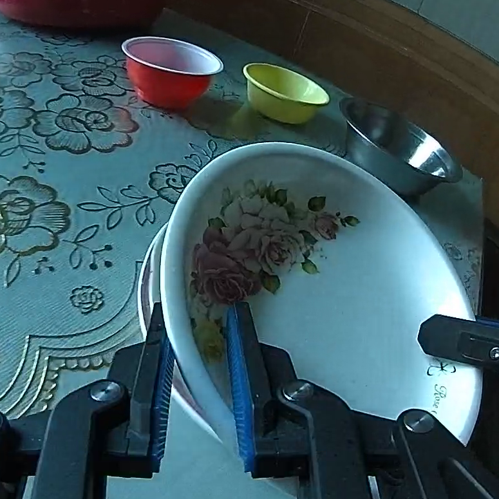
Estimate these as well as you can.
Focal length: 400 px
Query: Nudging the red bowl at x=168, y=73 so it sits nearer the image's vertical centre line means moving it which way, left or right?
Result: right
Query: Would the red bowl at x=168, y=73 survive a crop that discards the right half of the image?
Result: yes
